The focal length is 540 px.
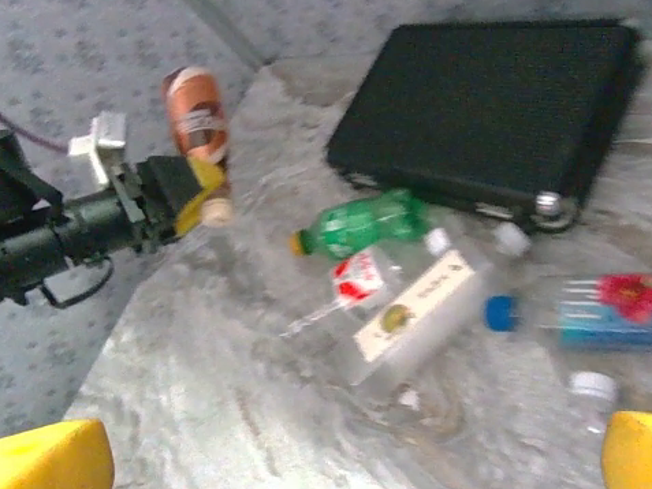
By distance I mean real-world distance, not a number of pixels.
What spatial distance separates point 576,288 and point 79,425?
0.388 meters

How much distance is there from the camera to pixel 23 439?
0.279 feet

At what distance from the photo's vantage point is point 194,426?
0.647 metres

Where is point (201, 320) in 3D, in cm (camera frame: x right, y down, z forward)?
(-16.6, 10.2, 72.5)

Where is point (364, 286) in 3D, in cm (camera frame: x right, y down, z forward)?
(3.7, 4.0, 51.4)

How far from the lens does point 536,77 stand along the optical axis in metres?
0.496

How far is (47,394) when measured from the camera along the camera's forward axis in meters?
0.833

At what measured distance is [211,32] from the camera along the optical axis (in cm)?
90.5

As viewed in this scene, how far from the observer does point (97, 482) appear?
0.093m

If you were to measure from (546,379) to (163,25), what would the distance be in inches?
29.80

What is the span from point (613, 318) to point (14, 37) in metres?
0.776

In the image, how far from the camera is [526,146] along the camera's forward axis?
469 mm

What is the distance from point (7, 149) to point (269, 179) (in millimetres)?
397

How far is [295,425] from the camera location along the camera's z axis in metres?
0.563

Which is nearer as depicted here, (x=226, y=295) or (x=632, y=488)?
(x=632, y=488)

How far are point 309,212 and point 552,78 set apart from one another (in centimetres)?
33.5

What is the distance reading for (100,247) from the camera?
464 millimetres

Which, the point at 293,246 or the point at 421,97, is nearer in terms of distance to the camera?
the point at 421,97

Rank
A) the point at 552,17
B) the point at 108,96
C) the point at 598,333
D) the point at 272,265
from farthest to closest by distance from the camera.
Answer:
the point at 108,96
the point at 272,265
the point at 552,17
the point at 598,333

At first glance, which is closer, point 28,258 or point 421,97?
point 28,258

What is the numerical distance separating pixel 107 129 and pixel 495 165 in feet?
1.177

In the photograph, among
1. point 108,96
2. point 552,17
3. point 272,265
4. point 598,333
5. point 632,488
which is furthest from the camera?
point 108,96

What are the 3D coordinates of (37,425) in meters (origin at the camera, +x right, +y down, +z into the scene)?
(-0.439, 0.276, 0.833)
